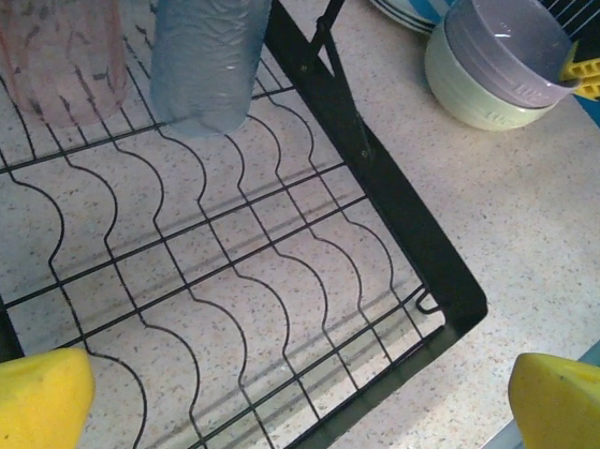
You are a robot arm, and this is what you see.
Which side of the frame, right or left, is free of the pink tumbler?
right

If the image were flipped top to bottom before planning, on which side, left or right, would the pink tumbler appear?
left

